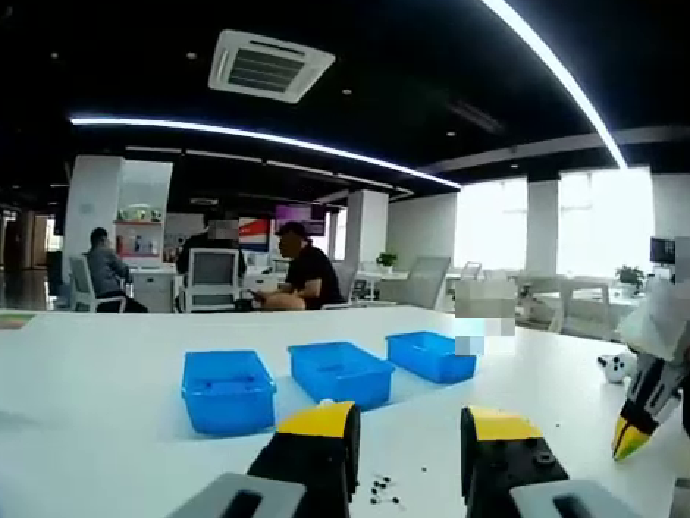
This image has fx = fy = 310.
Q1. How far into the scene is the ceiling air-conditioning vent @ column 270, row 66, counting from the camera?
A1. Around 2.13 metres.

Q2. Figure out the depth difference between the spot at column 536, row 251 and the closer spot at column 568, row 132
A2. Around 1.18 metres.

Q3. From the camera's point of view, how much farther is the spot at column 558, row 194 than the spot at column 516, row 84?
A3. Around 1.61 metres.

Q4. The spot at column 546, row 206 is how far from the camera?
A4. Around 4.09 metres.

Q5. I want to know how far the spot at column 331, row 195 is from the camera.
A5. Around 5.69 metres.

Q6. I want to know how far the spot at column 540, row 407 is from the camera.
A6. Around 0.36 metres.

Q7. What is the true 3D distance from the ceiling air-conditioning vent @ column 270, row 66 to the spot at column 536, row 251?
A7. Around 4.41 metres.

